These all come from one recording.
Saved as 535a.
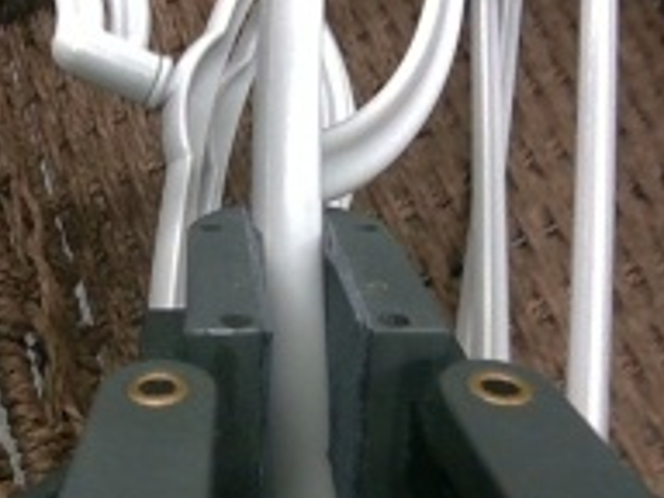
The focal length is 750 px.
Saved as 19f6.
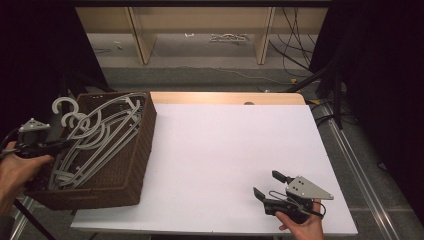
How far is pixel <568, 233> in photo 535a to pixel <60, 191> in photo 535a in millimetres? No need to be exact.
174 millimeters

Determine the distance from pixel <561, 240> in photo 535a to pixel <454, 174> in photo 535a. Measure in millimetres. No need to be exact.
41 millimeters

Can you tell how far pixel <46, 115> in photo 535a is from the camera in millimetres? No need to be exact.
272 millimeters

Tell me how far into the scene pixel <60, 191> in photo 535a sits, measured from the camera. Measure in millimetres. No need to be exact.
258 millimeters

